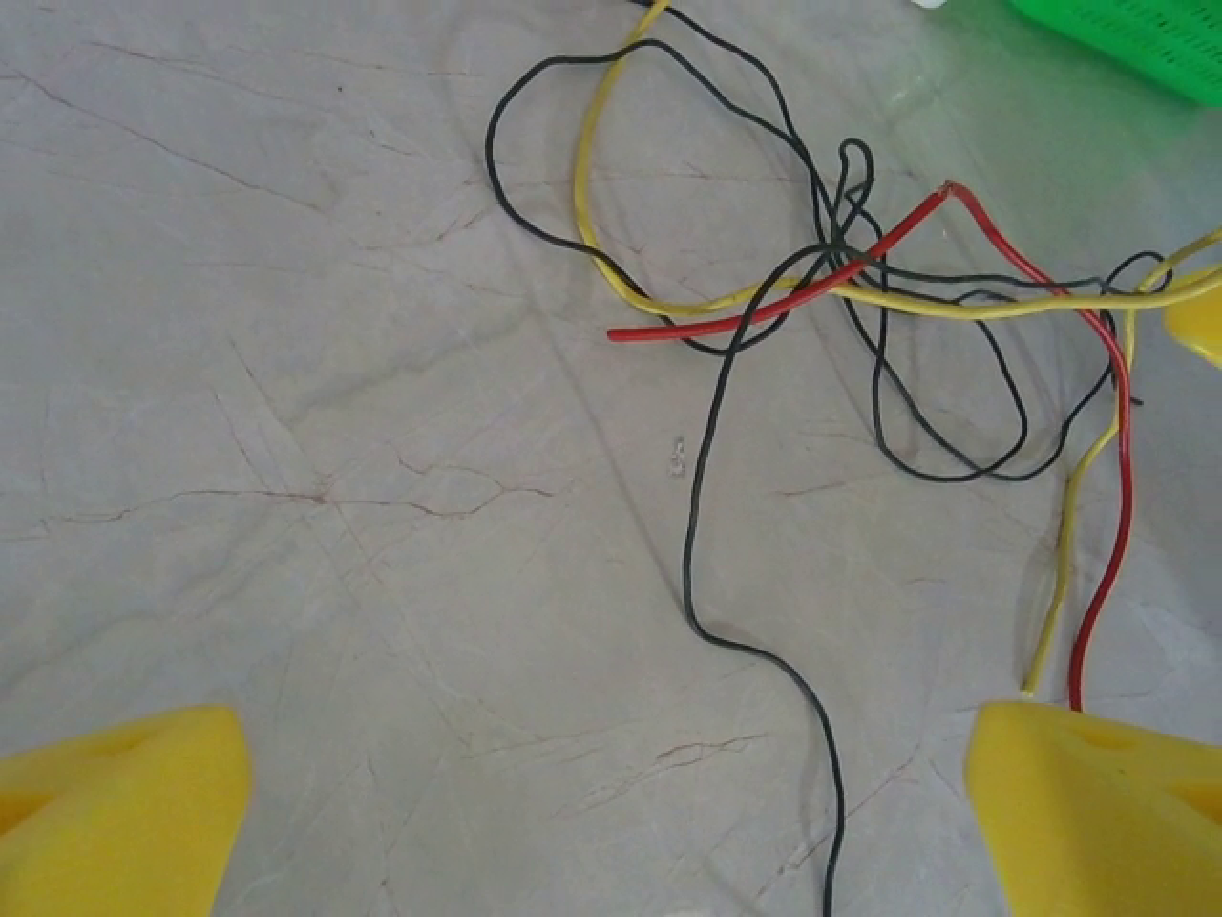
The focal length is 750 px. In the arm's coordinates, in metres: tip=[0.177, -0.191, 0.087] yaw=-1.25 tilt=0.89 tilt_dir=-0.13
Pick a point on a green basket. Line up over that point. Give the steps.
Green basket: at (1169, 39)
Where the gripper would land: (440, 731)
Gap right in the image ≈ 0.306 m
Gap up in the image ≈ 0.289 m
Image right, in the arm's axes = (cos(yaw), sin(yaw)) = (cos(-1.25), sin(-1.25)) = (0.315, -0.949)
Image up, in the arm's axes = (-sin(yaw), cos(yaw)) = (0.949, 0.315)
Move = gap right · image right + gap up · image up = 0.306 · (0.315, -0.949) + 0.289 · (0.949, 0.315) = (0.371, -0.199) m
Goal = tip + move = (0.177, -0.191) + (0.371, -0.199) = (0.548, -0.390) m
Length of the move = √(0.371² + (-0.199)²) = 0.421 m
Lined up before moving (within 0.02 m)? 0.421 ≥ 0.02, so no
